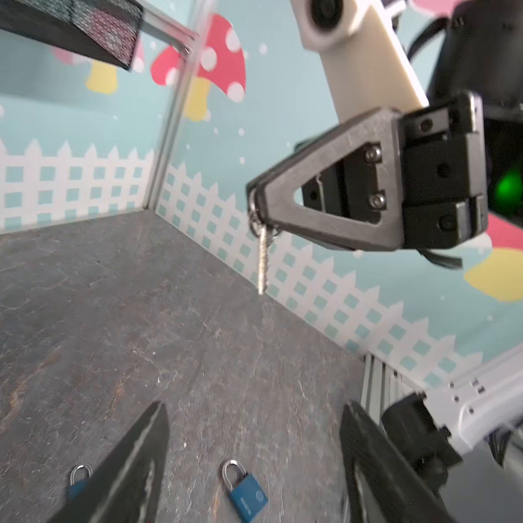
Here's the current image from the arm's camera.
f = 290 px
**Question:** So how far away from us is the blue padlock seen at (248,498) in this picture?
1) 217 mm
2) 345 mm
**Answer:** 2

